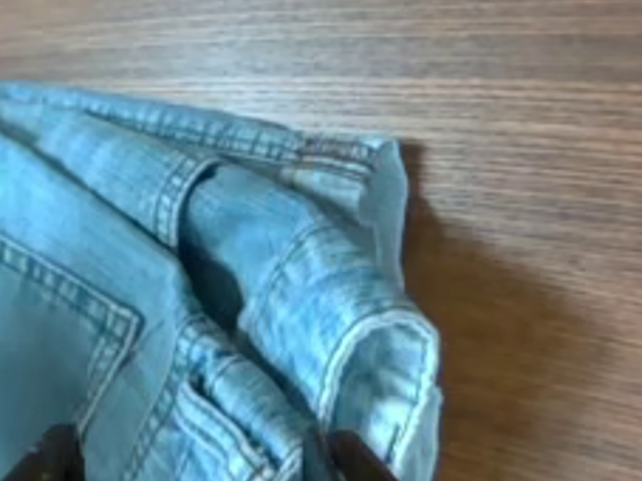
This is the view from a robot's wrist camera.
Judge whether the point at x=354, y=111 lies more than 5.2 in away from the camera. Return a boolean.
True

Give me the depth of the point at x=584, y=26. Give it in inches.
10.4

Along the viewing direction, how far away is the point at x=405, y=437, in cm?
22.0

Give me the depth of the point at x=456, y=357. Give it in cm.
27.9

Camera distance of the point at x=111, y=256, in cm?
30.1

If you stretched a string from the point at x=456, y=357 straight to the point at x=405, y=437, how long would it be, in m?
0.063

